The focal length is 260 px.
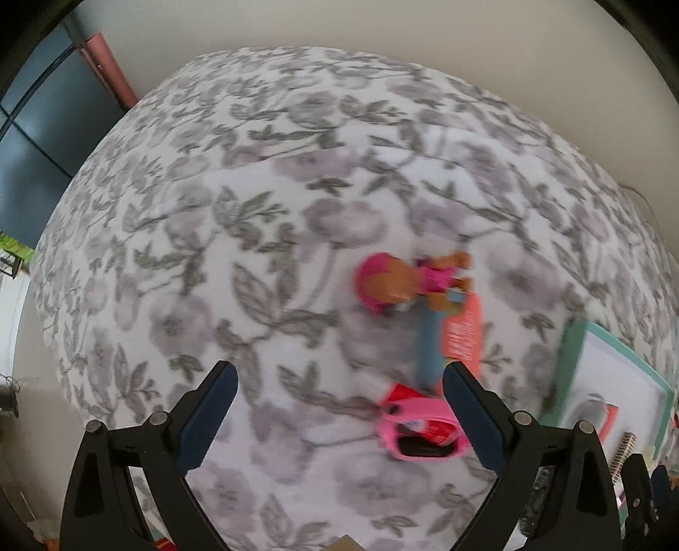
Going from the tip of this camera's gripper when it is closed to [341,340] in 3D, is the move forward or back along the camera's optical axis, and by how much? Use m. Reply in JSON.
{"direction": "forward", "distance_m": 0.053}

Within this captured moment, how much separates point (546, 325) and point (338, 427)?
0.621 ft

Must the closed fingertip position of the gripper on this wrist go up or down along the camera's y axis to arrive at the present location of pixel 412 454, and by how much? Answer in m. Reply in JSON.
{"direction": "down", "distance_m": 0.072}

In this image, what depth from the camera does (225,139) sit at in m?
0.257

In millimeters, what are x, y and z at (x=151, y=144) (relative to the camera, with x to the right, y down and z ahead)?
(-293, -231, 282)

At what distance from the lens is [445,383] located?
0.107 meters

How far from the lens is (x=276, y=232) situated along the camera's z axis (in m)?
0.211

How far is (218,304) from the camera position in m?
0.197

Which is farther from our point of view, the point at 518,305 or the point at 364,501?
the point at 518,305

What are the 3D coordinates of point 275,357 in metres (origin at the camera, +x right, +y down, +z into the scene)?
(-0.046, 0.048, 0.183)

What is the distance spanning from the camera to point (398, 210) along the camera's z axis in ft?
0.676

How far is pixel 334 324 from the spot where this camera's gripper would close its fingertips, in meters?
0.057

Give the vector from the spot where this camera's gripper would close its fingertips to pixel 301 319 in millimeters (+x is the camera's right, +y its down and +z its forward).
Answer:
(-27, -14, 59)

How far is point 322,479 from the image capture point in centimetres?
15.5

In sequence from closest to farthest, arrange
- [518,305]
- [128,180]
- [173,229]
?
[518,305]
[173,229]
[128,180]

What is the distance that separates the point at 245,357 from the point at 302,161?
174mm

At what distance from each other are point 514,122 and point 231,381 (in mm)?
411

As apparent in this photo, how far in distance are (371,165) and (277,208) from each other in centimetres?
9.4

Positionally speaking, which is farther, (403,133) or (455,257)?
(403,133)

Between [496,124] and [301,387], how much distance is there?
36.2 cm

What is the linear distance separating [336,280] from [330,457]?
13.2 cm

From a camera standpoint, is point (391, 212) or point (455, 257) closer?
point (455, 257)

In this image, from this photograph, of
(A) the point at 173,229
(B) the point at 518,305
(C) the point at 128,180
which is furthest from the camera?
(C) the point at 128,180

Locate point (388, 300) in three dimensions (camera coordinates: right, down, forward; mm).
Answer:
(30, 5, 154)

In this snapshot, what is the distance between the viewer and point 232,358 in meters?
0.184

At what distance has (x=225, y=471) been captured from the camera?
0.158m

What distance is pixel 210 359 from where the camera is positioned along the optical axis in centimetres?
18.5
